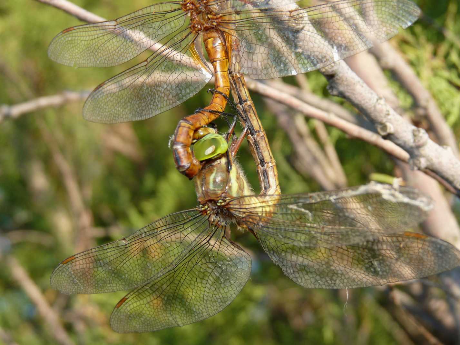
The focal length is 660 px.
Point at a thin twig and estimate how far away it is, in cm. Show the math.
Location: (327, 119)
Edges: (246, 80), (407, 156)
Span in pixels = sqrt((407 - 246)**2 + (156 - 80)**2) = 178 px
True span ~ 3.4 cm
Depth = focal length * true span / span in pixels = 660 * 3.4 / 178 = 12.6 cm
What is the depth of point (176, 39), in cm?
12.5
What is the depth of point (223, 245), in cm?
12.3
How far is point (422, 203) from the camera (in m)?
0.102
